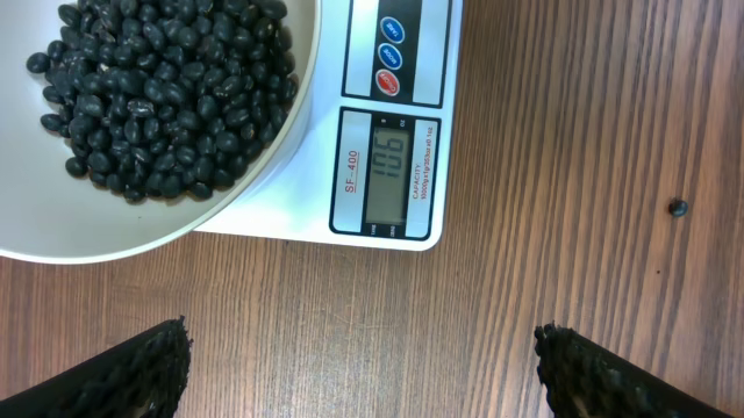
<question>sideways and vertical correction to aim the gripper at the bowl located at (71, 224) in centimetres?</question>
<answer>left by 12.1 centimetres, then up by 0.1 centimetres</answer>
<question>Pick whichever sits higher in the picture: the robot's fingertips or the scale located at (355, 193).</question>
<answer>the scale located at (355, 193)</answer>
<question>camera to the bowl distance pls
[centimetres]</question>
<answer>15.1 centimetres</answer>
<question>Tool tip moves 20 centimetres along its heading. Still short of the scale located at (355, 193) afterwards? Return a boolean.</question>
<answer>false</answer>
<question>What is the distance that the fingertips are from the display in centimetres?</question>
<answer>11.7 centimetres</answer>
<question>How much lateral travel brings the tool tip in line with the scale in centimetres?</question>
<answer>left by 0.9 centimetres</answer>
